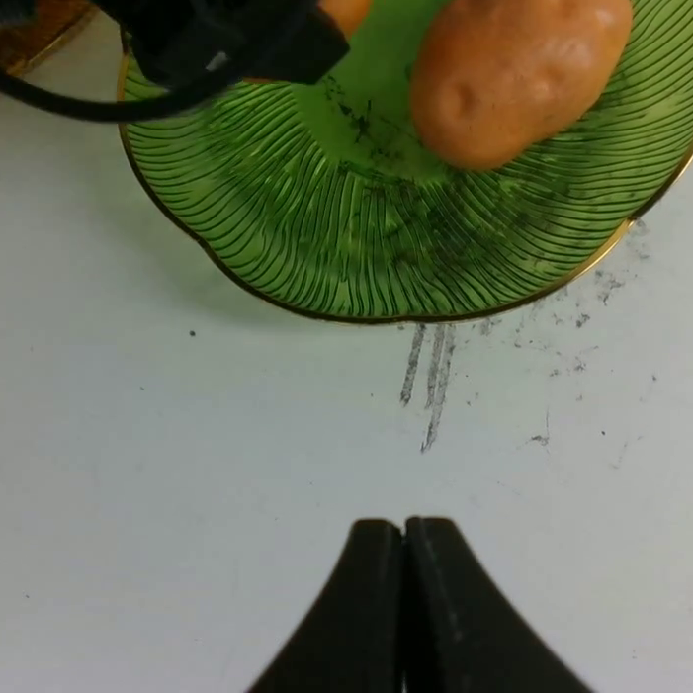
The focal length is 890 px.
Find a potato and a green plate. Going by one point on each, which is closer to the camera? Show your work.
Potato: pixel (523, 43), depth ≈ 33.9 cm
Green plate: pixel (365, 234), depth ≈ 39.3 cm
Depths: 33.9 < 39.3
Closer: potato
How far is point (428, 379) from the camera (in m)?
0.384
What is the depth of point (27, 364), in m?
0.414
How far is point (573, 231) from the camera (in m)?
0.365
